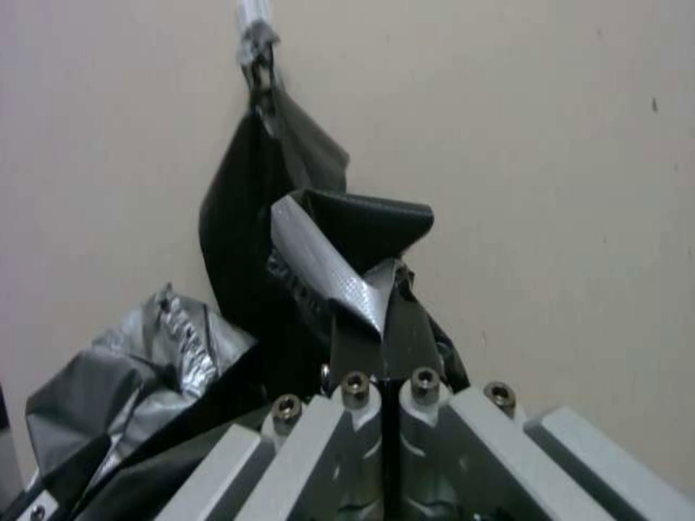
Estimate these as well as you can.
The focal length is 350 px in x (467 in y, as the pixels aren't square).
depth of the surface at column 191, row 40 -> 0.466 m
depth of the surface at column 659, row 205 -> 0.395 m
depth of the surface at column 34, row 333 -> 0.552 m
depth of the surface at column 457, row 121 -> 0.422 m
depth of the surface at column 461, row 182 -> 0.428 m
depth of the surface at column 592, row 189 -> 0.404 m
